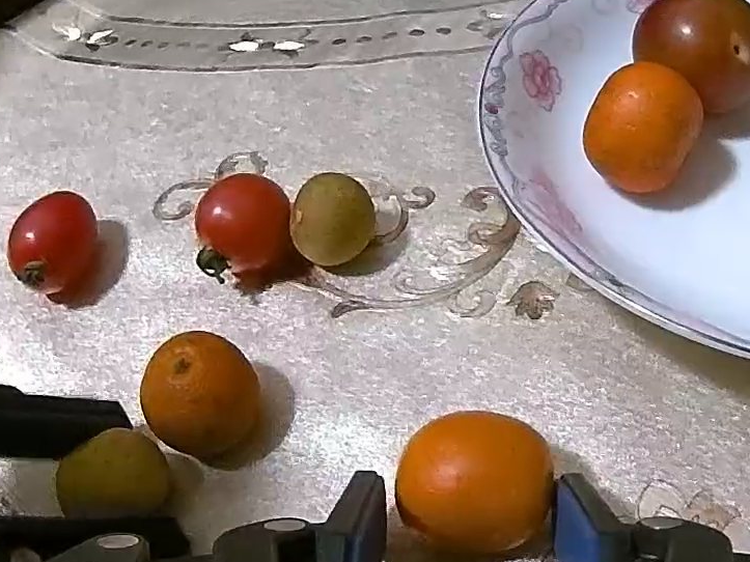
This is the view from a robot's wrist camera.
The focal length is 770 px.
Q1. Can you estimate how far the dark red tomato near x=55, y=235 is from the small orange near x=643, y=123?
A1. 17.4 centimeters

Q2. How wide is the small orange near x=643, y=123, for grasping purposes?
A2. 2.8 centimeters

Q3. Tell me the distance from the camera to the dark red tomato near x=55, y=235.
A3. 21.1 centimeters

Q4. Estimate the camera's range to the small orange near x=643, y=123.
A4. 19.0 centimeters

